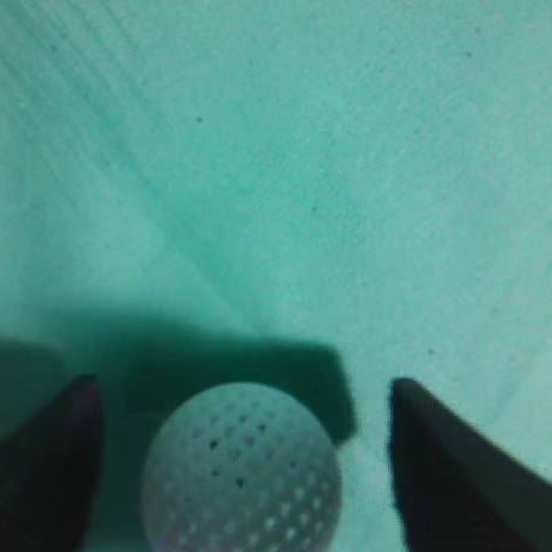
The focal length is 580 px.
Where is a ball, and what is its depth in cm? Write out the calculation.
Location: (243, 471)
Endpoints: (144, 466), (338, 466)
Size in the image = 338 - 144 = 194 px
Physical size ≈ 4.2 cm
Distance = focal length · physical size / size in the image = 580 · 4.2 / 194 = 12.6 cm
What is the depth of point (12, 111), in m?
0.153
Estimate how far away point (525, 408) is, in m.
0.151
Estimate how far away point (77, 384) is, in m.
0.109
